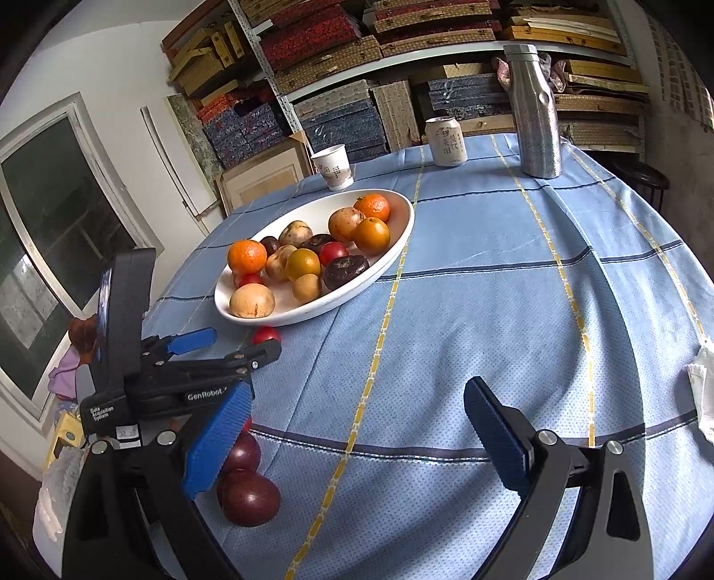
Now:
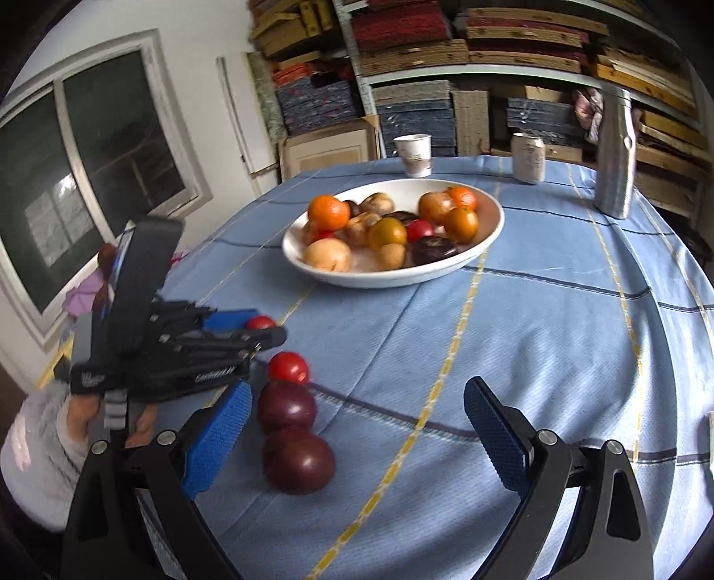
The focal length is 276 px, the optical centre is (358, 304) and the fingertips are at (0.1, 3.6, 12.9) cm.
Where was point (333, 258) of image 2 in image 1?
[253, 303]
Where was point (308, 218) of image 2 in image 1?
[230, 266]
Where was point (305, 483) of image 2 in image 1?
[258, 516]
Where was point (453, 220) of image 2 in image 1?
[362, 234]
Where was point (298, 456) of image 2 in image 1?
[250, 494]
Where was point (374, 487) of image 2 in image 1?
[316, 511]
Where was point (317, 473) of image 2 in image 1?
[267, 506]
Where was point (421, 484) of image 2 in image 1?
[355, 505]
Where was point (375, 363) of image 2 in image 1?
[304, 396]
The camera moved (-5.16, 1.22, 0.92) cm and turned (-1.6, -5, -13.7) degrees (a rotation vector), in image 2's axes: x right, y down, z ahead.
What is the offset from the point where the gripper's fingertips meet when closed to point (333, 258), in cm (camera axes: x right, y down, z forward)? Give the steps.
In image 1: (253, 303)
Lens distortion: too large to triangulate
Depth ≈ 24.8 cm
Right of the camera = (x − centre x) × depth / focal length = (333 − 358) × 24.8 / 276 = -2.2 cm
Down from the camera = (y − centre y) × depth / focal length = (258 − 304) × 24.8 / 276 = -4.1 cm
Offset = (right, down, depth) − fingertips = (-2.2, -4.1, 24.8) − (0.1, 3.6, 12.9) = (-2.3, -7.7, 11.9) cm
Between the fingers? no
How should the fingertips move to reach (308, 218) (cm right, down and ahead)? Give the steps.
In image 1: (230, 266)
Lens distortion: too large to triangulate
Depth ≈ 28.8 cm
Right of the camera ≈ -5.5 cm
Down from the camera ≈ -9.4 cm
Offset = (right, down, depth) − fingertips = (-5.5, -9.4, 28.8) − (0.1, 3.6, 12.9) = (-5.6, -13.0, 15.9) cm
Between the fingers? no
